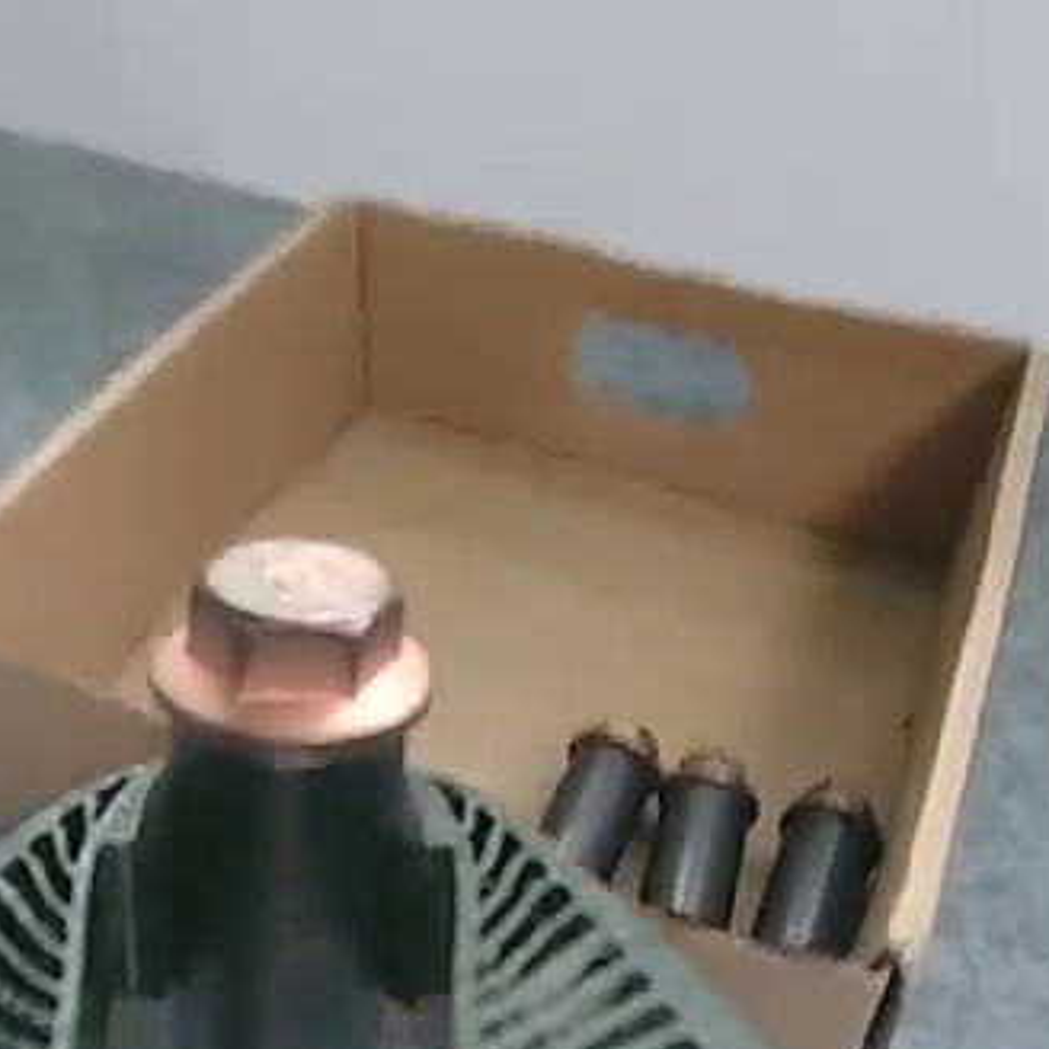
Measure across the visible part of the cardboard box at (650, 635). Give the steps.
Actual size ≈ 18.9 cm
Edge pixels: (67, 420), (967, 752)
Apparent size = √((967 - 67)² + (752 - 420)²) = 959 px
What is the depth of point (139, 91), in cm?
55.6
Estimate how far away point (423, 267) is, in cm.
40.4
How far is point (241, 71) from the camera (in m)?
0.533
